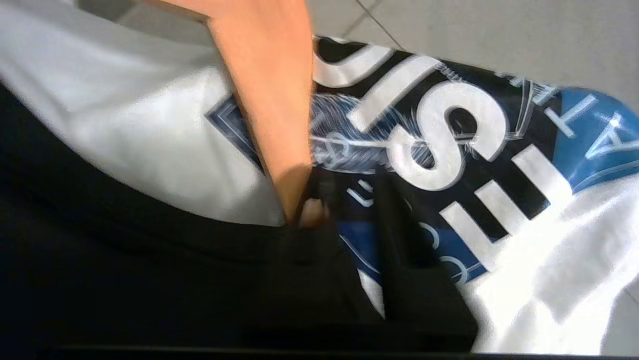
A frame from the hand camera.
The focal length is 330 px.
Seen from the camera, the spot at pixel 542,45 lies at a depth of 28.3 inches.
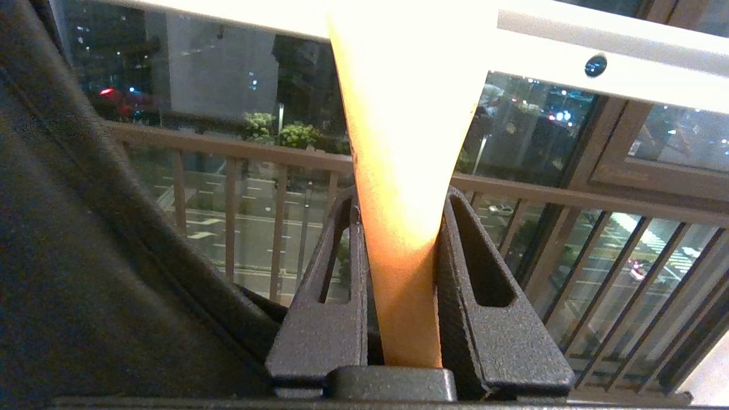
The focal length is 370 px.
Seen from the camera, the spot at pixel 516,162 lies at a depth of 41.3 inches.
